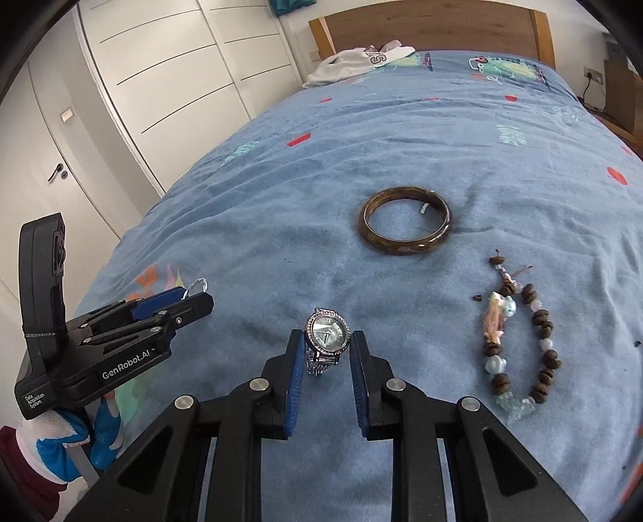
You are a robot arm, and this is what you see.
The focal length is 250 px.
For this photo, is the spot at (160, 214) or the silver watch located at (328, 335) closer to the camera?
That would be the silver watch located at (328, 335).
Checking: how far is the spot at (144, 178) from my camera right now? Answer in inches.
Somewhere near 32.4in.
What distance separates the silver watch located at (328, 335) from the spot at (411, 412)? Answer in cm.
Around 6.0cm, point to point.
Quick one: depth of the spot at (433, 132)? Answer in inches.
Depth: 11.2in.
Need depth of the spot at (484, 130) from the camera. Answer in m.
About 0.267m from the camera.
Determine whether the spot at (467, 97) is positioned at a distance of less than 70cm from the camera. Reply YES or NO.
YES
